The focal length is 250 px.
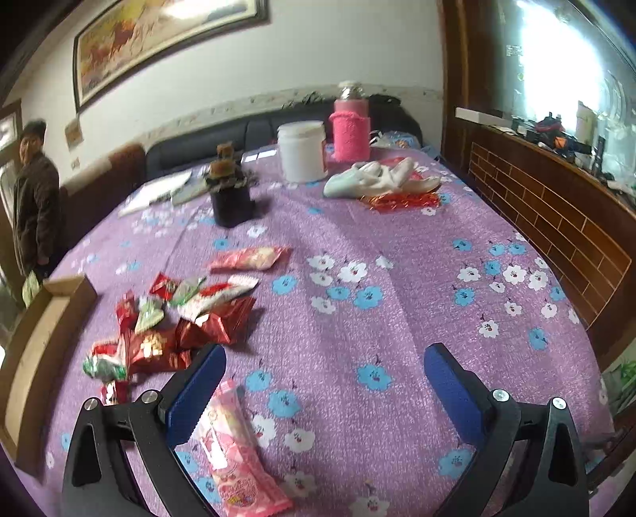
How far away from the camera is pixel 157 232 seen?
1.096 ft

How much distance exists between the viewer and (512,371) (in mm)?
130

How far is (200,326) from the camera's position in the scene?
163 mm

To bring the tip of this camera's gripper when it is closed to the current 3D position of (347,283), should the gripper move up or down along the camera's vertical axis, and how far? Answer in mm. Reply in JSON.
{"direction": "up", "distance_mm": 27}

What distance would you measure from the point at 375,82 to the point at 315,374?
1.711m

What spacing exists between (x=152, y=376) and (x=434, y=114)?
189.4cm

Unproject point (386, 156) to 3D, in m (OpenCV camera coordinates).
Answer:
(0.135, -0.255, 0.477)

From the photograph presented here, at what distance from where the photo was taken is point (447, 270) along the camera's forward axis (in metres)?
0.220

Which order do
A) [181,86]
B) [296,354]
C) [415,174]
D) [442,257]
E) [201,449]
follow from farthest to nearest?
[181,86] > [415,174] > [442,257] > [296,354] > [201,449]

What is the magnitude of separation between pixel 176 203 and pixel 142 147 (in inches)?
64.69

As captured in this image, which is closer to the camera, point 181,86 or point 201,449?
point 201,449

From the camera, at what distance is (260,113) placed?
124.4 cm

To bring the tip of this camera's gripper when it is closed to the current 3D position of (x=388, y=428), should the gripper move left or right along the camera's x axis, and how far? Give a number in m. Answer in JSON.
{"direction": "right", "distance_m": 0.037}

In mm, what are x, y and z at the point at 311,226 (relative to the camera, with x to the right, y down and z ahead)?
(-16, -54, 281)

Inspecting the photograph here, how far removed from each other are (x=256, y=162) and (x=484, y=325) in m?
0.456

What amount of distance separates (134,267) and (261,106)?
58.73 inches

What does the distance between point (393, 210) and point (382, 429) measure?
0.255 metres

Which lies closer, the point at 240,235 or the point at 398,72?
the point at 240,235

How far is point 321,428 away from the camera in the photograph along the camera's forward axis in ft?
0.412

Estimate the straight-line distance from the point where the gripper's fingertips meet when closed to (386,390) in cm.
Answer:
5.6

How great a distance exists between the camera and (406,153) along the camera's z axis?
494 mm

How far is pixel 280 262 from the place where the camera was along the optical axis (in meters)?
0.243

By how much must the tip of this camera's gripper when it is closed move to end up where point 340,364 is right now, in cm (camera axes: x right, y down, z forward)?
(1.0, 2.5, 2.9)

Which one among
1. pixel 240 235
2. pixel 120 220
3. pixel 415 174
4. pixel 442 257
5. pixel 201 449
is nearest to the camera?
pixel 201 449

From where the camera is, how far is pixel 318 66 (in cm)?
114.1

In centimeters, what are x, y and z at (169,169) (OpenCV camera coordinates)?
(-101.0, -68.1, 126.0)

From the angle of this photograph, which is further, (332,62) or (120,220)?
(332,62)
